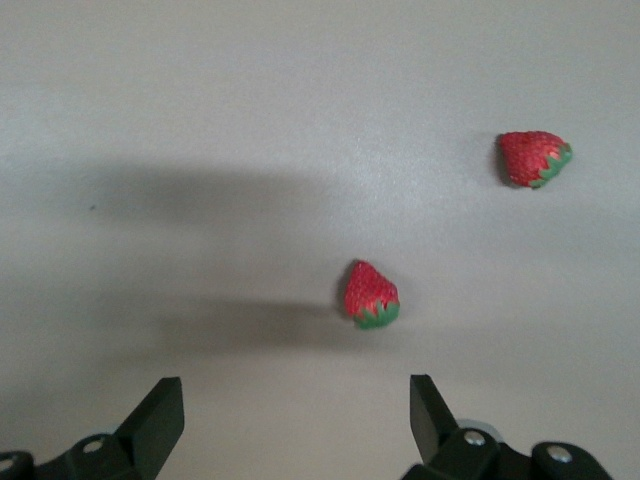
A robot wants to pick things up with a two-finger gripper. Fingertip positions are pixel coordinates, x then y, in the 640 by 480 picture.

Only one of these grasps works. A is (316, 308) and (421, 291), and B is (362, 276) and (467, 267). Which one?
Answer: A

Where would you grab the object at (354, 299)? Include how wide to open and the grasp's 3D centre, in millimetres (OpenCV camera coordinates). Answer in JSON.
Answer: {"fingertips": [[330, 317], [407, 270]], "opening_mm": 53, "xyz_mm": [27, 31, 227]}

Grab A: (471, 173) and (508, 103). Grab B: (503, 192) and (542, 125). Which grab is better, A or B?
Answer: B

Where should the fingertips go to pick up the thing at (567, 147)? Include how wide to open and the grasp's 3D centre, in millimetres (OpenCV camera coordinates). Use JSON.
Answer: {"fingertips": [[518, 113], [524, 208]], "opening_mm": 54, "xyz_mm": [114, -46, 220]}

